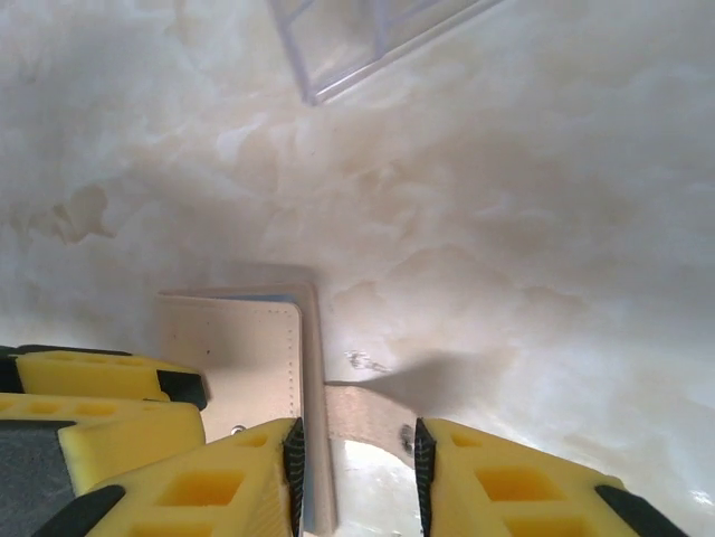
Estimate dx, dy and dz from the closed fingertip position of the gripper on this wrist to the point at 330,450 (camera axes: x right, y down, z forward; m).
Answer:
(-0.012, 0.035, 0.082)

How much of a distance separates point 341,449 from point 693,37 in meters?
0.176

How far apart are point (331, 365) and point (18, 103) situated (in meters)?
0.218

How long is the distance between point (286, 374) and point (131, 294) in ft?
0.306

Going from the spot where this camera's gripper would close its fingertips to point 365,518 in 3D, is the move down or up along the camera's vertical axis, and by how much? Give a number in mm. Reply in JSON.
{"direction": "down", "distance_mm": 61}

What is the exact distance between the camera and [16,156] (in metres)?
0.234

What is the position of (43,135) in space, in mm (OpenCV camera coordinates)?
(-163, -71, 225)

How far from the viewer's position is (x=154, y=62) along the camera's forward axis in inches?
7.64

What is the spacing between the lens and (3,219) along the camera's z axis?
0.795 feet

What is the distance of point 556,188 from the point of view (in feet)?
0.454

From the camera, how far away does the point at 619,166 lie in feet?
0.431

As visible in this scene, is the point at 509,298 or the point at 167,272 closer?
the point at 509,298

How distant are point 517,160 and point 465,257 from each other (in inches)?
1.41

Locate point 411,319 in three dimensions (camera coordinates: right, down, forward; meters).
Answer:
(0.020, 0.017, 0.159)

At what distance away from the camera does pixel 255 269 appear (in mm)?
183

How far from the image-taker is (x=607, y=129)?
0.132 m

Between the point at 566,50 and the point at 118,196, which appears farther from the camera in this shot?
the point at 118,196

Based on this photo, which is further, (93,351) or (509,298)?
(93,351)

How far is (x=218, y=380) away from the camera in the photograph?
188 mm

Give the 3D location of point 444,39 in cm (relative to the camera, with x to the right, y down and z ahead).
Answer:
(2.9, -7.9, 14.8)

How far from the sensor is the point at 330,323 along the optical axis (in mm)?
172

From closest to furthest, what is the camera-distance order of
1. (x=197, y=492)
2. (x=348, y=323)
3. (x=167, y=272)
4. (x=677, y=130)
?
(x=197, y=492), (x=677, y=130), (x=348, y=323), (x=167, y=272)

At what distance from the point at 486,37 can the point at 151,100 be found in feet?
0.478

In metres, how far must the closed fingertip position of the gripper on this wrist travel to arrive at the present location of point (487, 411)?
0.074

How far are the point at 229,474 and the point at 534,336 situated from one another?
0.109 m

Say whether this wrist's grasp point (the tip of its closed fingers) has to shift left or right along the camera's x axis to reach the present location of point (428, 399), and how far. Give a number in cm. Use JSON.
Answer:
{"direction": "right", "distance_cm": 2.5}

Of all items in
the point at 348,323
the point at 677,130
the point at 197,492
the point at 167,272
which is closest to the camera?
the point at 197,492
